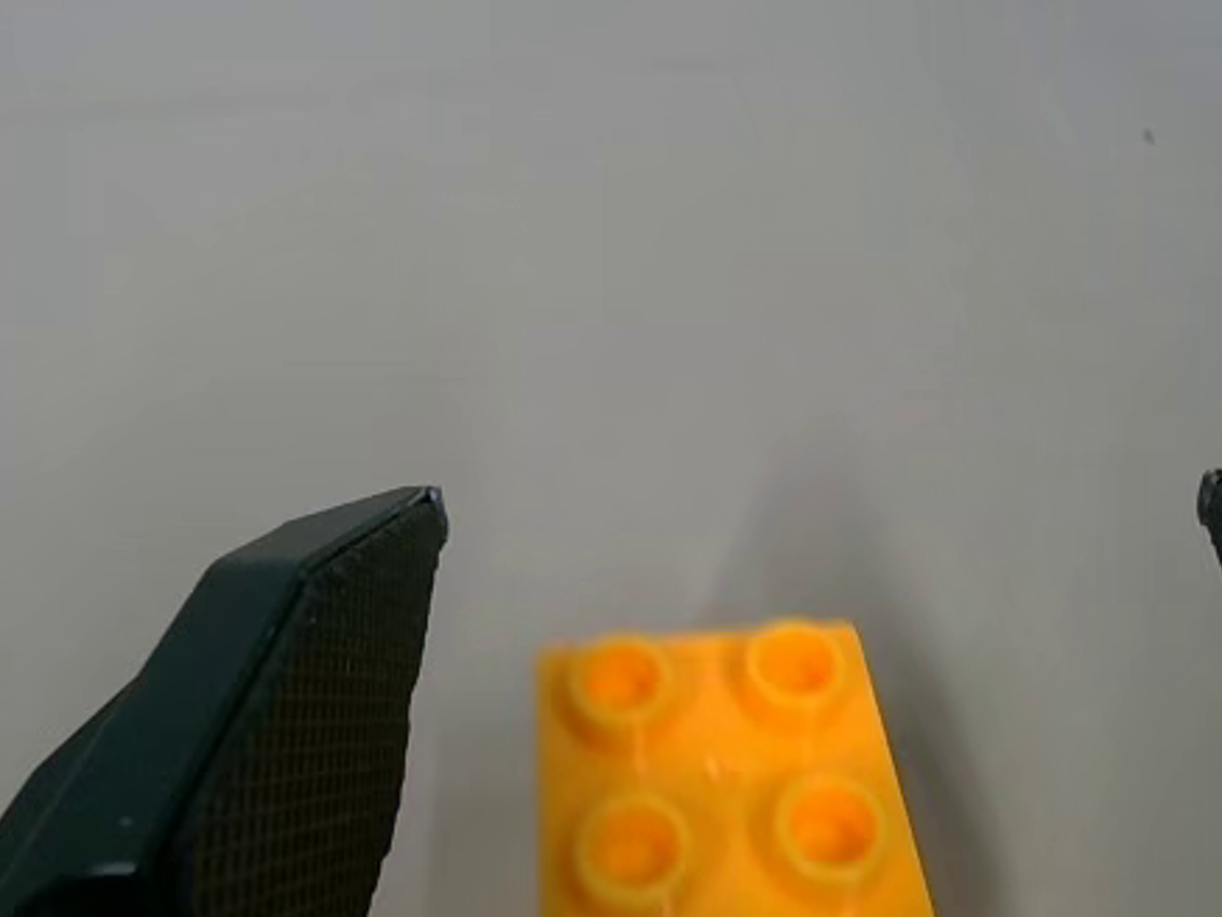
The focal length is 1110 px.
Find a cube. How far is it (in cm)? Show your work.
Position in the image: (725, 862)
Endpoints: (541, 890), (916, 843)
Size in pixels = √((916 - 541)² + (890 - 843)²) = 378 px
Real size ≈ 3.3 cm
Distance from the camera = focal length × real size / size in pixels = 1110 × 3.3 / 378 = 9.7 cm
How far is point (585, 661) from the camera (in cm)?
10.7
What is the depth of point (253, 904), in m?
0.062
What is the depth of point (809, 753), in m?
0.105
